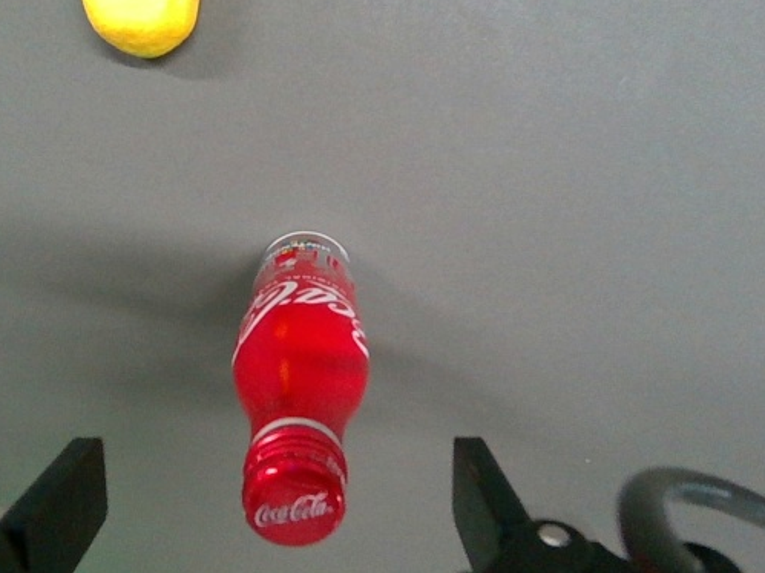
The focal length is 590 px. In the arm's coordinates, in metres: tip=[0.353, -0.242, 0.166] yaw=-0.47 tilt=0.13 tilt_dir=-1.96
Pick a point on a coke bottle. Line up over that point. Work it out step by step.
Coke bottle: pixel (304, 359)
Where the gripper would land: (272, 448)
Offset right in the image ≈ 0.008 m
Offset up in the image ≈ 0.010 m
Image right, in the arm's axes = (cos(yaw), sin(yaw)) = (cos(-0.47), sin(-0.47)) = (0.892, -0.453)
Image up, in the arm's axes = (-sin(yaw), cos(yaw)) = (0.453, 0.892)
Move = offset right × image right + offset up × image up = 0.008 × (0.892, -0.453) + 0.010 × (0.453, 0.892) = (0.012, 0.005) m
New position = tip + move = (0.353, -0.242) + (0.012, 0.005) = (0.365, -0.237) m
Length of the move = √(0.012² + 0.005²) = 0.013 m
Lined up before moving (within 0.02 m)? 0.013 < 0.02, so yes
